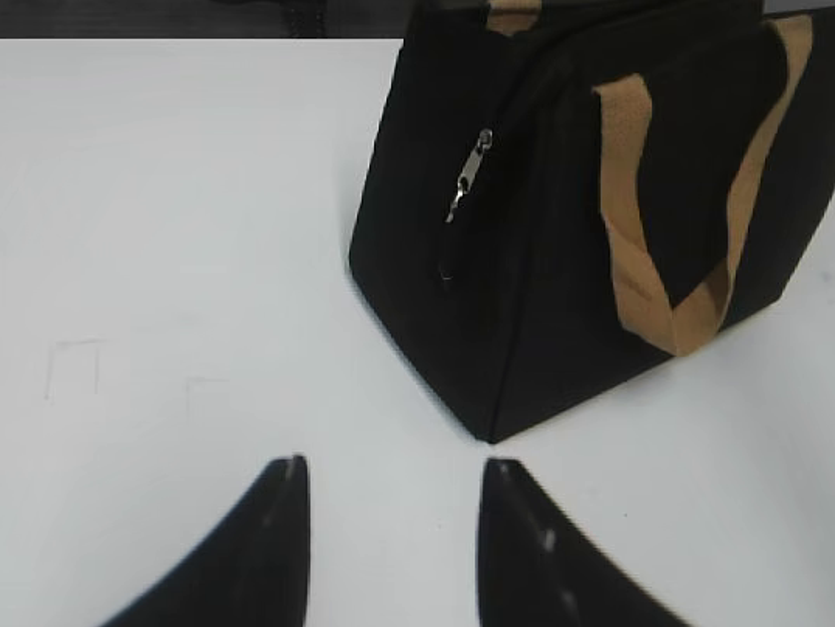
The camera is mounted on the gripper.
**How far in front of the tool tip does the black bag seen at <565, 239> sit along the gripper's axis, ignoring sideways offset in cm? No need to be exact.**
Approximately 21 centimeters

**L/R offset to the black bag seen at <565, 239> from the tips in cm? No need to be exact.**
Right 7 centimeters

